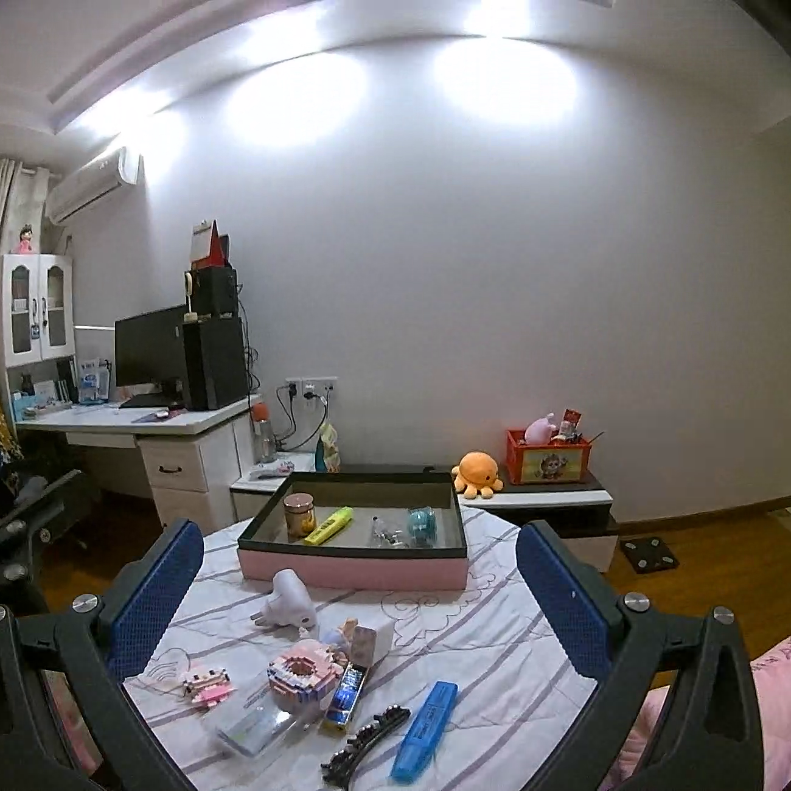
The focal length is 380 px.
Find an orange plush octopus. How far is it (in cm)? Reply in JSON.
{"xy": [477, 472], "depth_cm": 127.1}
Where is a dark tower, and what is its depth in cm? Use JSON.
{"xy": [216, 362], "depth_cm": 141.9}
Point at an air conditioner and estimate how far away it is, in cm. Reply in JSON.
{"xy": [91, 189], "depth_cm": 154.1}
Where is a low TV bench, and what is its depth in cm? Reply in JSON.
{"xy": [541, 496], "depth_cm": 120.2}
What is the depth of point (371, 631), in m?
0.286
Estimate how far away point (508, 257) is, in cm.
134.2
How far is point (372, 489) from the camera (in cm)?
62.2
